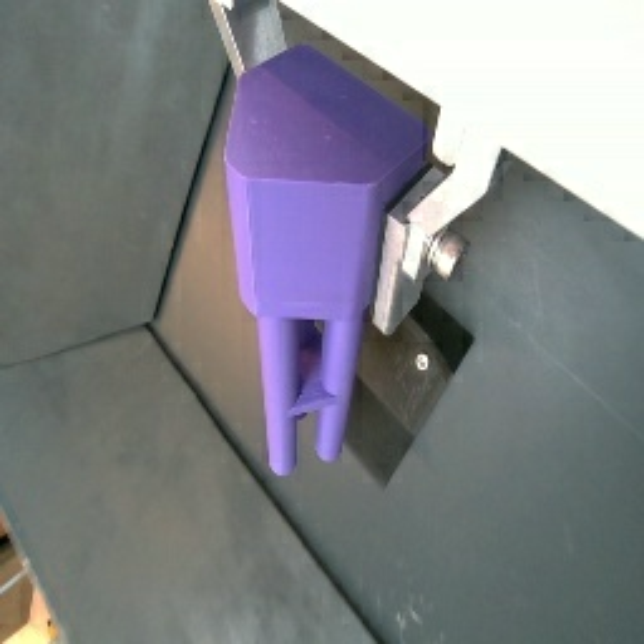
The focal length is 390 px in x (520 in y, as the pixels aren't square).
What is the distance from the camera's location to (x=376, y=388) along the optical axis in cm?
28.6

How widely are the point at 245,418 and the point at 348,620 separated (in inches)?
7.02

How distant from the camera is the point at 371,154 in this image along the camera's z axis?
112 millimetres

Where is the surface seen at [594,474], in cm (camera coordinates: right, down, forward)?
(19.0, 7.7, 26.3)

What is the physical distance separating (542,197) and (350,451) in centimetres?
19.9

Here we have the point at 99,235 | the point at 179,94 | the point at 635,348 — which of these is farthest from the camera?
the point at 99,235

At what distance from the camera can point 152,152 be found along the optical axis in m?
0.386

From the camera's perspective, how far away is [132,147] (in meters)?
0.381

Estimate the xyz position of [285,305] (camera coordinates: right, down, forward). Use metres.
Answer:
(-0.010, -0.004, 0.128)

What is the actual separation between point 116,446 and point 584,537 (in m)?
0.437

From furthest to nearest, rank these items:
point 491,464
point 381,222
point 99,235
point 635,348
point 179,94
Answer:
1. point 99,235
2. point 179,94
3. point 491,464
4. point 635,348
5. point 381,222

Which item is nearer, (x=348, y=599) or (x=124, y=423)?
(x=348, y=599)

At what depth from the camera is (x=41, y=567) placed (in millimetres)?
394

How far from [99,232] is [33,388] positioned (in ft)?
0.562

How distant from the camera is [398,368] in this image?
28.4 cm

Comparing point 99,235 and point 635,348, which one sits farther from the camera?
point 99,235

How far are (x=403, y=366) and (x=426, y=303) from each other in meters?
0.040

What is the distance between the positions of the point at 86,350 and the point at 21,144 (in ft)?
0.606

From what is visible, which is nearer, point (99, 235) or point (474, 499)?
point (474, 499)

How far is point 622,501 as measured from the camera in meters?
0.257

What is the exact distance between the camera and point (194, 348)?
0.446 metres

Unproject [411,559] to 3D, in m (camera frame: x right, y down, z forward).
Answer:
(0.085, 0.157, 0.342)

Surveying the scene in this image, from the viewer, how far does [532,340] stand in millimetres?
272
